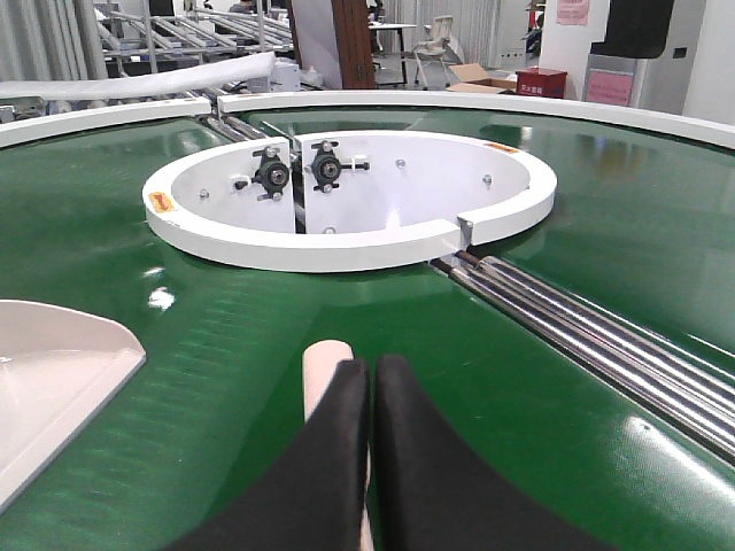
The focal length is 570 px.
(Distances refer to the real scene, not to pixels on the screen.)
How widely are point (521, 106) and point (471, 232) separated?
1.00 m

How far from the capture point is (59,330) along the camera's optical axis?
516 mm

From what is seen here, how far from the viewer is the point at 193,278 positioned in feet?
2.17

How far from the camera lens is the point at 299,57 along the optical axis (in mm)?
2417

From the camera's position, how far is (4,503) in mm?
369

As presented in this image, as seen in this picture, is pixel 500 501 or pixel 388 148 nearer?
pixel 500 501

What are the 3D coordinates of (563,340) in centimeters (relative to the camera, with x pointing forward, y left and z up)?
(54.7, -18.8, -8.3)

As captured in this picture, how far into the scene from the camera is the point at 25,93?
1798mm

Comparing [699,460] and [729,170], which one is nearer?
[699,460]

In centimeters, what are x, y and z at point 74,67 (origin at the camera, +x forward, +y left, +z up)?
(232.7, 119.2, 76.4)

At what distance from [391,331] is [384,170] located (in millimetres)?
675

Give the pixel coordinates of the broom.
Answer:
[324,370]

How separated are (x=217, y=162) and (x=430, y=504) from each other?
3.305 ft

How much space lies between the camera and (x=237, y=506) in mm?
66

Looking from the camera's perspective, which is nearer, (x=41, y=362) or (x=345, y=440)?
(x=345, y=440)

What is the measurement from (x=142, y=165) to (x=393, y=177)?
0.49 metres

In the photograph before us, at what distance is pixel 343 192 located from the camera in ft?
3.92

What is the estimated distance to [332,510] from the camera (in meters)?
0.07
